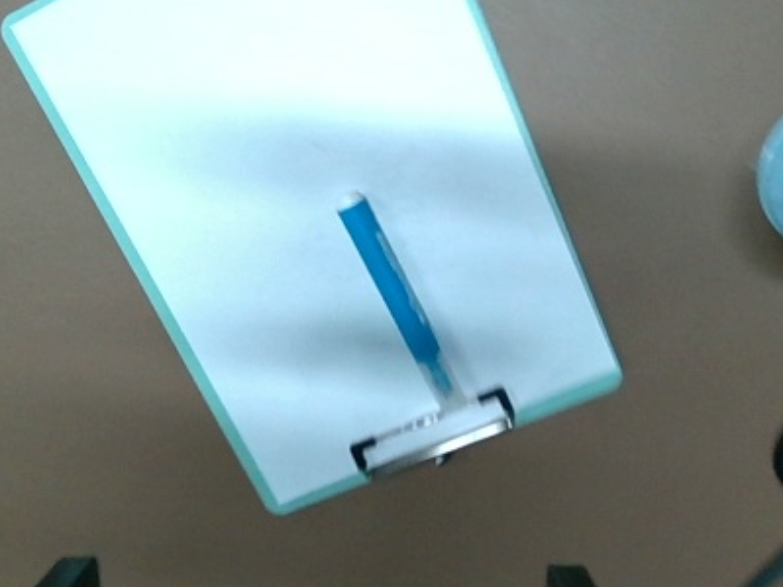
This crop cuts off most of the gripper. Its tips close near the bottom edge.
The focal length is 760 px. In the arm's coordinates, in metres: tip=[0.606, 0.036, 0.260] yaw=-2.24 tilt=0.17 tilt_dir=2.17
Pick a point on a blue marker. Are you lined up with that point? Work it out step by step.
Blue marker: pixel (360, 218)
Spot straight below the gripper: (377, 291)
Offset right in the image ≈ -0.008 m
Offset up in the image ≈ 0.038 m
Image right, in the arm's axes = (cos(yaw), sin(yaw)) = (cos(-2.24), sin(-2.24)) = (-0.620, -0.784)
Image up, in the arm's axes = (-sin(yaw), cos(yaw)) = (0.784, -0.620)
Move = offset right × image right + offset up × image up = -0.008 × (-0.620, -0.784) + 0.038 × (0.784, -0.620) = (0.035, -0.017) m
Goal = tip + move = (0.606, 0.036) + (0.035, -0.017) = (0.641, 0.019) m
Length of the move = √(0.035² + (-0.017)²) = 0.039 m
Lined up (within 0.02 m)? 0.039 ≥ 0.02, so no
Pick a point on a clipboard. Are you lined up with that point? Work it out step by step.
Clipboard: pixel (281, 57)
Spot straight below the gripper: (377, 291)
Offset right in the image ≈ -0.047 m
Offset up in the image ≈ 0.117 m
Image right, in the arm's axes = (cos(yaw), sin(yaw)) = (cos(-2.24), sin(-2.24)) = (-0.620, -0.784)
Image up, in the arm's axes = (-sin(yaw), cos(yaw)) = (0.784, -0.620)
Move = offset right × image right + offset up × image up = -0.047 × (-0.620, -0.784) + 0.117 × (0.784, -0.620) = (0.121, -0.036) m
Goal = tip + move = (0.606, 0.036) + (0.121, -0.036) = (0.727, 0.000) m
Length of the move = √(0.121² + (-0.036)²) = 0.126 m
Lined up (within 0.02 m)? 0.126 ≥ 0.02, so no
